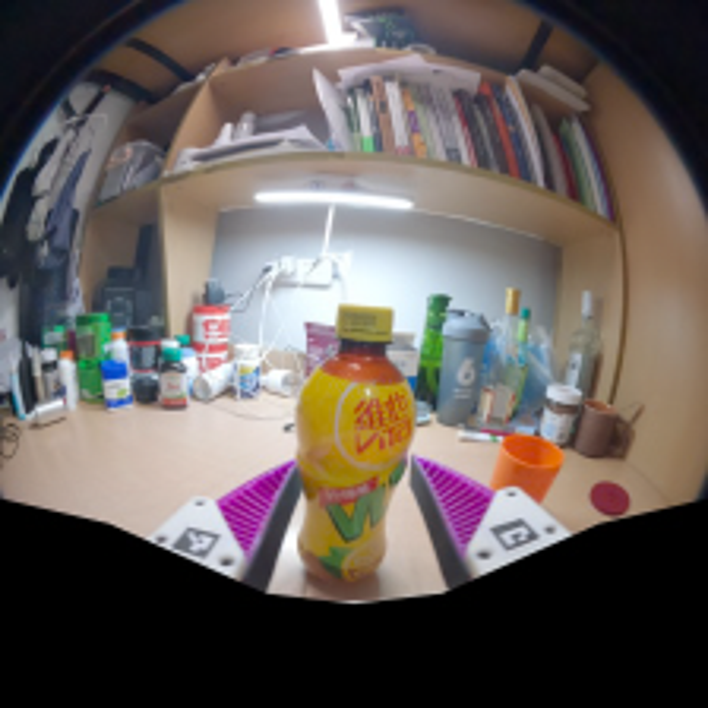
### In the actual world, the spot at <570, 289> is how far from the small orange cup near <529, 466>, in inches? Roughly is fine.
25 inches

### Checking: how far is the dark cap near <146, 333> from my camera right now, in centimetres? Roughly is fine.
48 centimetres

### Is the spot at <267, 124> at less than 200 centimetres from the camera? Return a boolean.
True

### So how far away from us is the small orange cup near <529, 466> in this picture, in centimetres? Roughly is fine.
19 centimetres

